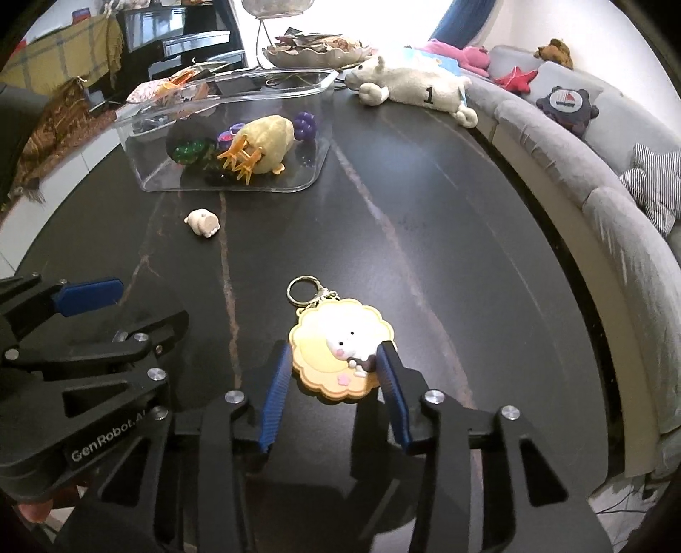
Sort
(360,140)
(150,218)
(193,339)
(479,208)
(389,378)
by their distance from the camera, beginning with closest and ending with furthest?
1. (389,378)
2. (193,339)
3. (150,218)
4. (479,208)
5. (360,140)

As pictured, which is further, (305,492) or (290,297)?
(290,297)

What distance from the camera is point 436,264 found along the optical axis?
18.3 centimetres

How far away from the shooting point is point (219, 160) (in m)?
0.21

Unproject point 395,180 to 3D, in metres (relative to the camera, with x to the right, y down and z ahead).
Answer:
(0.063, -0.098, 0.248)

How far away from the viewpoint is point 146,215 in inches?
8.34

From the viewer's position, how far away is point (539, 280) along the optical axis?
0.584ft

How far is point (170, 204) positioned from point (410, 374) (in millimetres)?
260

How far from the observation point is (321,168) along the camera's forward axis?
259mm

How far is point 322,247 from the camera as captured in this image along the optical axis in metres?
0.19

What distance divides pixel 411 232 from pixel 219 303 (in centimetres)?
15.3

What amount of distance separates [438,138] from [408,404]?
1.297 feet

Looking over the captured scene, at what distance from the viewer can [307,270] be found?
17.5 cm

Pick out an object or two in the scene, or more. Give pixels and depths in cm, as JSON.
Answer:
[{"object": "table", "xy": [490, 238], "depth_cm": 20.4}]

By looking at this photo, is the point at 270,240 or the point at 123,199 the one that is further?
the point at 123,199

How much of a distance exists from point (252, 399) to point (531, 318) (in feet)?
0.64

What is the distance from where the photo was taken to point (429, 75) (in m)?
0.40

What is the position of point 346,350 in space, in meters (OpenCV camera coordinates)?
(0.006, 0.034, 0.119)
